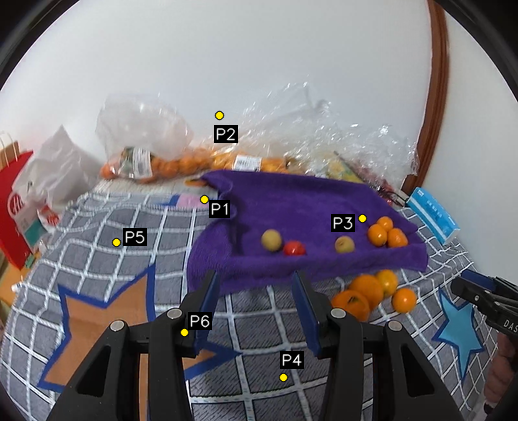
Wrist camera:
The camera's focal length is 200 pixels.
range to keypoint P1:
31.1 centimeters
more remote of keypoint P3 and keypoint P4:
Keypoint P3
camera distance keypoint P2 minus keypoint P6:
33.3 centimeters
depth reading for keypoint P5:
20.2 centimeters
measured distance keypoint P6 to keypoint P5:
19.7 centimeters
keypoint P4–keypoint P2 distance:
47.4 centimeters
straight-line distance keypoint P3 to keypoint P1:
28.6 centimeters
